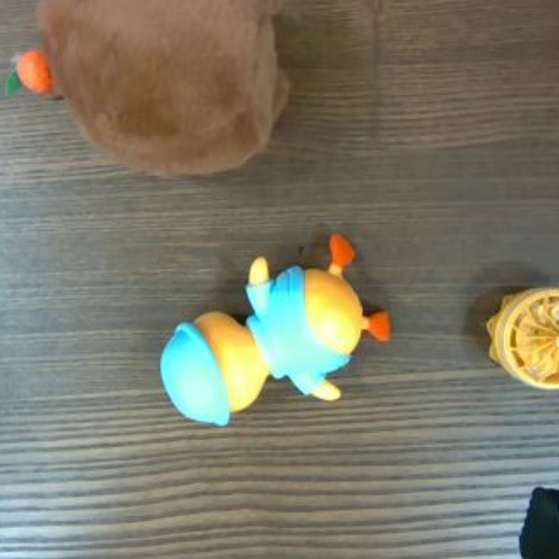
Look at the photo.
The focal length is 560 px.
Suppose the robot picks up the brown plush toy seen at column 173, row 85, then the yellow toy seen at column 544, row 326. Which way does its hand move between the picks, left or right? right
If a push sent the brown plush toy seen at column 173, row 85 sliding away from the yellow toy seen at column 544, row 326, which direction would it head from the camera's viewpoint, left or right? left
